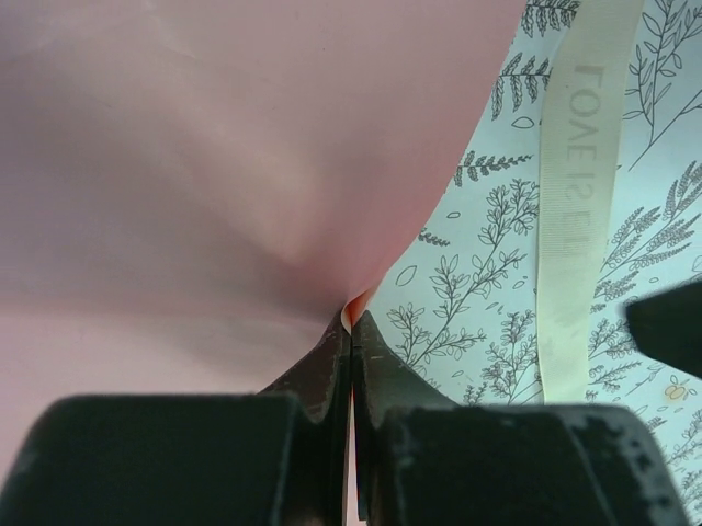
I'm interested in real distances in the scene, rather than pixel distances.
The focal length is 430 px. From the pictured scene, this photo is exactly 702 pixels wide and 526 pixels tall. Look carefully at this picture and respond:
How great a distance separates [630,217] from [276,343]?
15.4 cm

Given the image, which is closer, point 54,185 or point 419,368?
point 54,185

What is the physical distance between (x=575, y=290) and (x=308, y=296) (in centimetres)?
11.7

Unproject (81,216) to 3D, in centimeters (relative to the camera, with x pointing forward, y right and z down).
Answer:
(13.7, -8.9, -1.5)

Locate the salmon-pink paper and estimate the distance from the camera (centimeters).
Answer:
(219,164), 13.6 centimeters

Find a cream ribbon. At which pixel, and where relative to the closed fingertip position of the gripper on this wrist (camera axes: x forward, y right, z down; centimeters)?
(576, 219), offset (2.3, 9.0, -3.8)

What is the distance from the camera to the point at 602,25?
14.0 cm

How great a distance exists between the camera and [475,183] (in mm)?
157

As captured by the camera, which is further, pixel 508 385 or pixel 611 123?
pixel 508 385

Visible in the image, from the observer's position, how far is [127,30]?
11.6cm

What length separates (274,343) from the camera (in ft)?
0.559

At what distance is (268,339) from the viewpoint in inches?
6.66

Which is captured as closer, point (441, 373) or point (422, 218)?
point (422, 218)

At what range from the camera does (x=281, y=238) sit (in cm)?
14.9

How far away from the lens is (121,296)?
152mm

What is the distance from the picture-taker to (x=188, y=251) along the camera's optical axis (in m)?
0.148

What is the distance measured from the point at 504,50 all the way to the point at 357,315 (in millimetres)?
98

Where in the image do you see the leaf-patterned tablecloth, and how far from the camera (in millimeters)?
[461,285], 176 millimeters

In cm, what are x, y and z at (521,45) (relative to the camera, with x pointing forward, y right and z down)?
(13.8, 5.3, -7.1)

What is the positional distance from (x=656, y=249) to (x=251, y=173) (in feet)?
0.569
